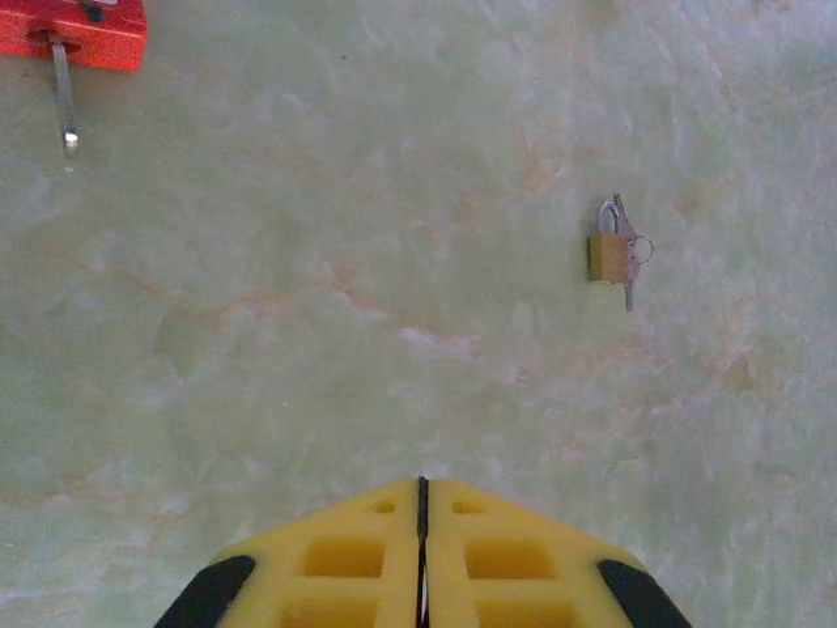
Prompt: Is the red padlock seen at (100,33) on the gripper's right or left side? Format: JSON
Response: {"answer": "left"}

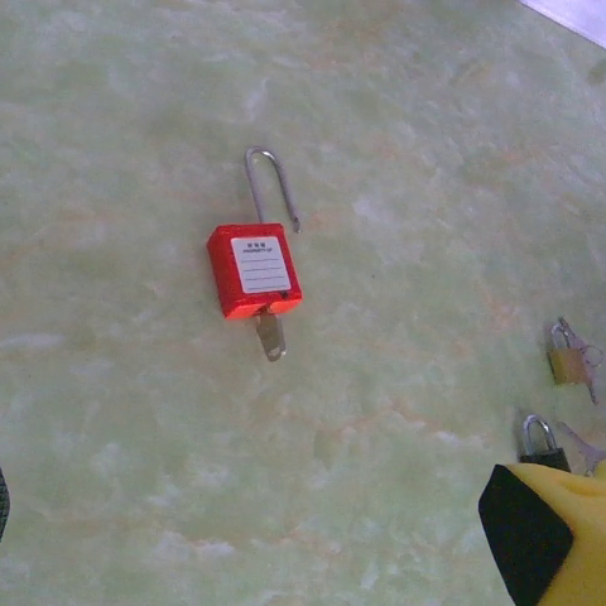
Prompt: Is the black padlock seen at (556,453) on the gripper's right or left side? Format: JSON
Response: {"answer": "right"}

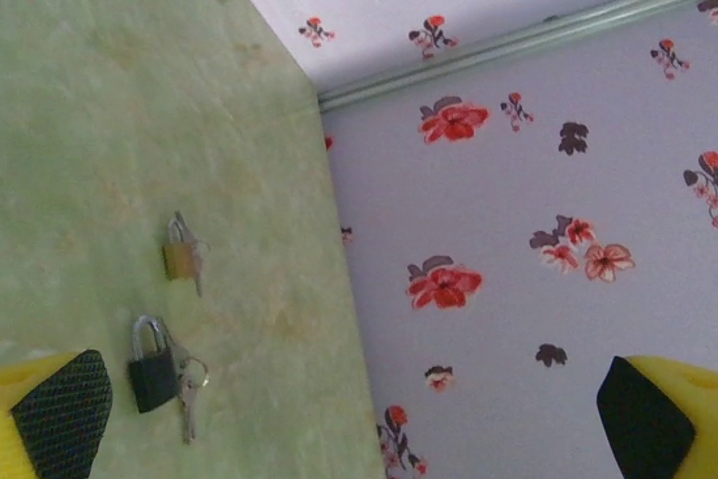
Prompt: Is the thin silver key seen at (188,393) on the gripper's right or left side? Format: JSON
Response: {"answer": "left"}

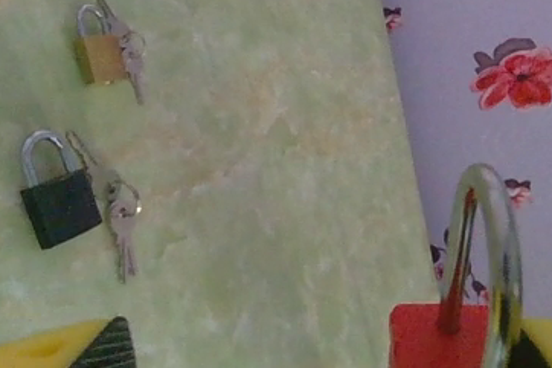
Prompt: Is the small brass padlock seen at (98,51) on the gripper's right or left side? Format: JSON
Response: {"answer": "left"}

